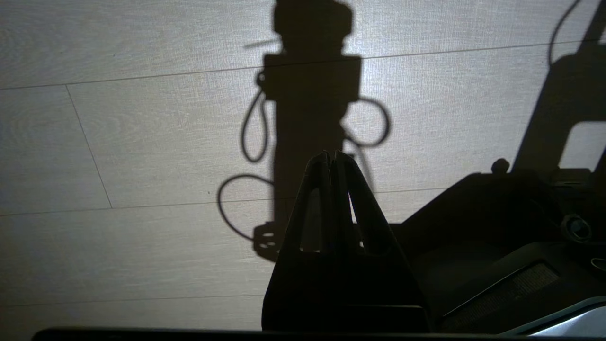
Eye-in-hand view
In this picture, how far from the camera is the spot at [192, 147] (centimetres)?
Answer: 45.4
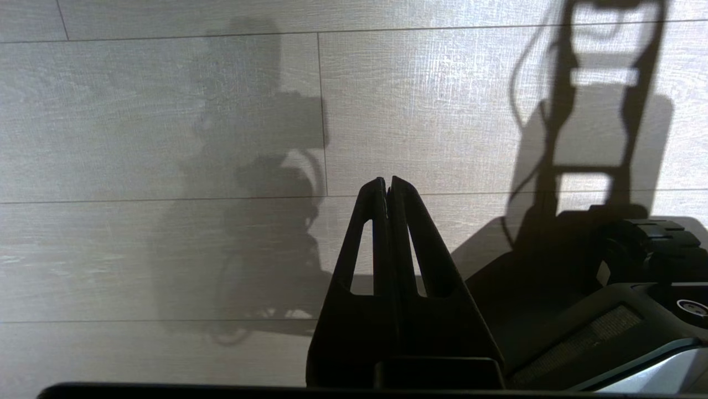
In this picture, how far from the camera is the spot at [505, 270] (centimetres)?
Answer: 50.2
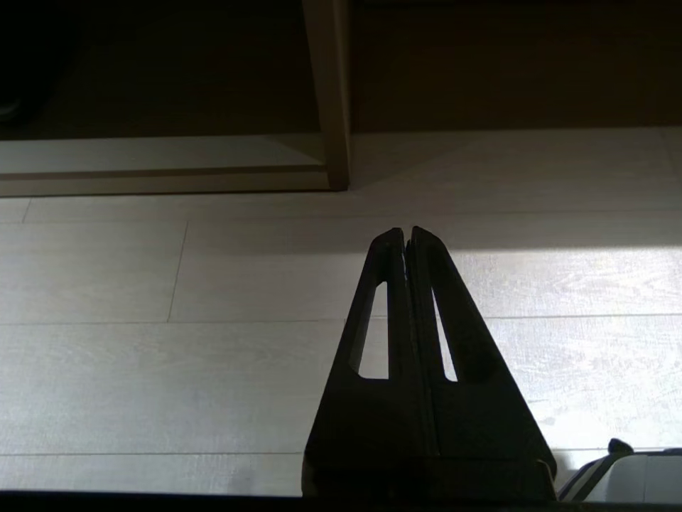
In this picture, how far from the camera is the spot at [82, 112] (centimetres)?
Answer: 88.6
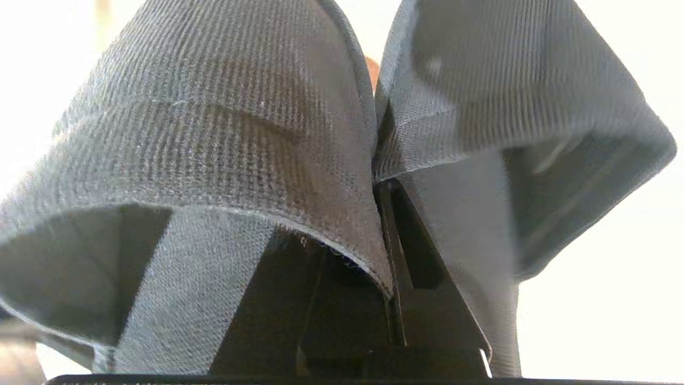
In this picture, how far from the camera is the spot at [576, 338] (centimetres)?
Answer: 50.8
